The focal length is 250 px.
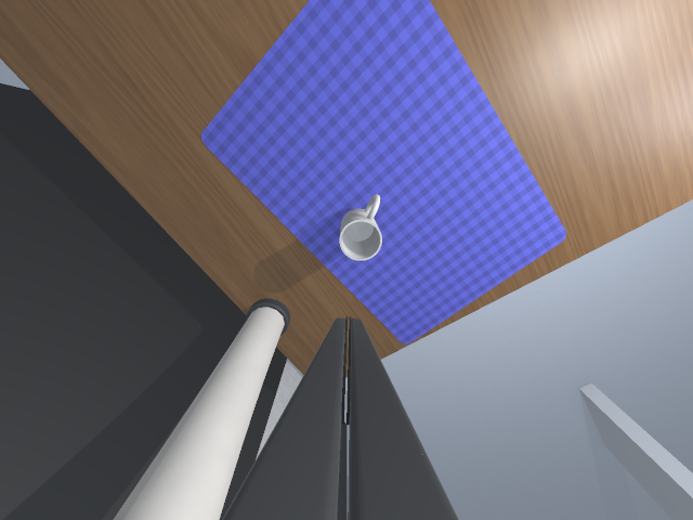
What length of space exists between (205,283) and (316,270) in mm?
435

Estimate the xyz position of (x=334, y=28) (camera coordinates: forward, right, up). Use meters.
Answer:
(0.365, -0.018, 0.341)

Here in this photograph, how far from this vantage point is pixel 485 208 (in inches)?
18.04

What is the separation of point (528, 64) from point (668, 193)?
14.12 inches

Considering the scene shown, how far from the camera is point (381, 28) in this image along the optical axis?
36.5 cm

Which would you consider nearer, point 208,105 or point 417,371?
point 208,105

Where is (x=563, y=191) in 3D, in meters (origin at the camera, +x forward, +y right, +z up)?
(0.448, 0.393, 0.124)

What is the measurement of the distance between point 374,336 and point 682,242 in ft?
6.777

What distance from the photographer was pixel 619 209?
45.9 centimetres

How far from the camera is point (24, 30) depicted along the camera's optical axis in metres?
0.369

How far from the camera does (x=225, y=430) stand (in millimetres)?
254

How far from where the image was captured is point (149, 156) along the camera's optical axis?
1.411 feet

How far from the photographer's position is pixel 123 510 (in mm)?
178

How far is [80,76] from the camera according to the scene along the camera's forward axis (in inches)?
15.31

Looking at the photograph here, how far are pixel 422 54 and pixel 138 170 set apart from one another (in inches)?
20.18

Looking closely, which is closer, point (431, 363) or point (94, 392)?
point (94, 392)

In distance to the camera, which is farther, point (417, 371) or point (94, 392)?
point (417, 371)

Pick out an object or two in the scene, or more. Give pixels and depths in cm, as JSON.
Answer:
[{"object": "mug", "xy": [361, 232], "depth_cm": 47.1}]
